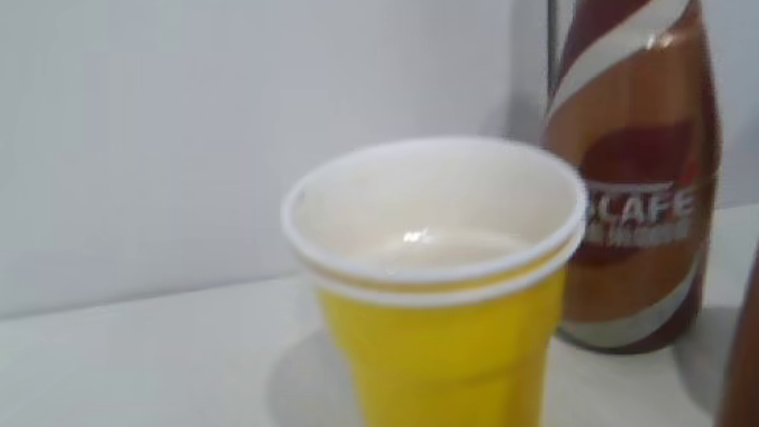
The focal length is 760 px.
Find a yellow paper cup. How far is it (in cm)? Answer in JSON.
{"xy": [439, 309], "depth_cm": 15.6}
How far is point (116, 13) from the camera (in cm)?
24.7
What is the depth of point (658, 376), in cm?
24.8
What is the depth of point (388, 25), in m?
0.27
